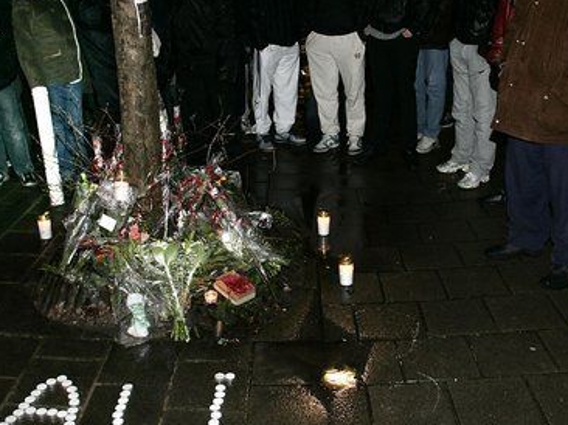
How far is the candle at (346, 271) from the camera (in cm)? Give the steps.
Opposite edges: (347, 255), (347, 288)
Real size ≈ 23.0 cm
Apparent size = 288 - 255 = 33 px
Focal length ≈ 600 px
Distance from the camera = focal length · real size / apparent size = 600 · 23.0 / 33 = 418.2 cm
